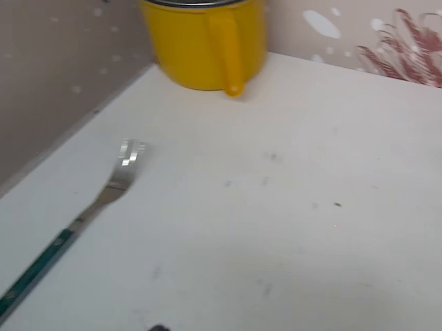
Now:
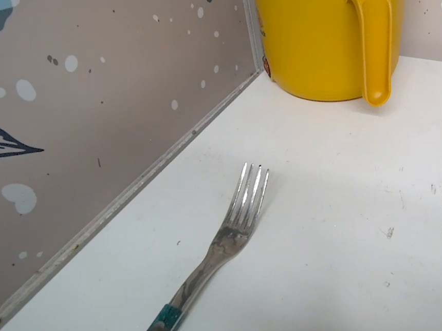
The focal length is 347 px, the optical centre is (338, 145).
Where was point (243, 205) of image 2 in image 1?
[124, 167]
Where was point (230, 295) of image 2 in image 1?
[111, 224]
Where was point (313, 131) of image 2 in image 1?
[189, 113]
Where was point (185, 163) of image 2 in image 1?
[83, 137]
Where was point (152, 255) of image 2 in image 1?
[55, 201]
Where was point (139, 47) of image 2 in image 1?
[40, 44]
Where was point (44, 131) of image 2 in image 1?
out of view
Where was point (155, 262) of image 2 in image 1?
[57, 205]
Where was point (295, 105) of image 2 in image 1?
[179, 93]
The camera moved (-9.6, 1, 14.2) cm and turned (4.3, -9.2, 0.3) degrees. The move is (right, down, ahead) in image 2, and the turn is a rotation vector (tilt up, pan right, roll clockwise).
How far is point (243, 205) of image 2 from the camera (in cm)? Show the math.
In image 1: (124, 167)
Lens distortion: small
Without the rotation = (124, 167) rotated by (-4.3, 9.2, -0.3) degrees = (193, 191)
Shift in x = 193 - 243 = -50 px
Pixels from centre = 193 - 338 = -145 px
Depth = (focal length * move right - pixels from centre * move ahead) / shift = (347 * (-9.6) - (-145) * 14.2) / (-50) = (-3331.2 - (-2059)) / (-50) = -1272.2 / (-50) = 25.4 cm
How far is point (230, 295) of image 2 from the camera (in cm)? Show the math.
In image 1: (111, 224)
Lens distortion: small, but non-square pixels can throw off triangulation
Depth ~ 21.6 cm
